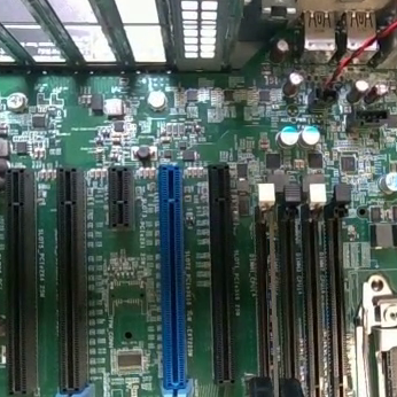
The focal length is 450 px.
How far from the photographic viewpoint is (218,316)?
0.18m

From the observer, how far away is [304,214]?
189mm

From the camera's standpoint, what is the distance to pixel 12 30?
168 mm

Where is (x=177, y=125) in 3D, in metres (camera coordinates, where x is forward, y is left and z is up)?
(0.198, 0.009, 0.031)

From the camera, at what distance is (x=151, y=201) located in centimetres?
19.5

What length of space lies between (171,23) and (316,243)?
0.340 ft

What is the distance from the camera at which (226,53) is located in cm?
18.5

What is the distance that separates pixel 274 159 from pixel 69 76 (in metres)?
0.10

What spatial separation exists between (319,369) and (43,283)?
121 millimetres

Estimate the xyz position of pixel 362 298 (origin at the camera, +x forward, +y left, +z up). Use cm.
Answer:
(18.9, -7.2, -4.4)

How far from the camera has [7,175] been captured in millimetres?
187

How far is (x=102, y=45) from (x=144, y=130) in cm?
3.8

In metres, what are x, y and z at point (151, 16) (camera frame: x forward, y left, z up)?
(0.158, 0.015, 0.062)

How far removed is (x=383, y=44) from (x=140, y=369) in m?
0.17

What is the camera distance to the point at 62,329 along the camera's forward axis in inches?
7.27

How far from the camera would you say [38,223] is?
7.63 inches

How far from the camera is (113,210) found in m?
0.19

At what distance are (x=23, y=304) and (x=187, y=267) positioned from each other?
0.223 feet
